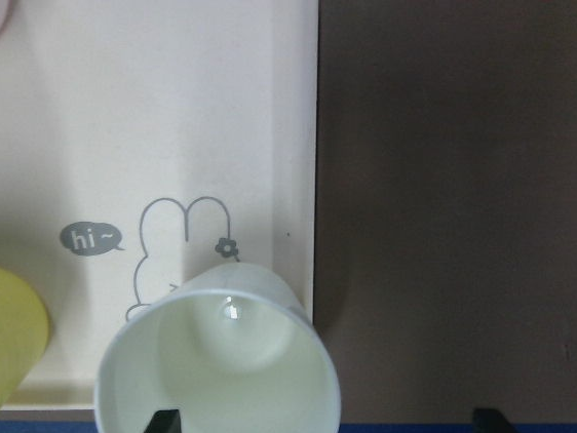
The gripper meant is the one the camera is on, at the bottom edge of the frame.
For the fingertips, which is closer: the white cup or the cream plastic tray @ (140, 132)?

white cup

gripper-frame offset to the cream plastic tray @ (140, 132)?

left by 0.082 m, then up by 0.103 m, then forward by 0.065 m

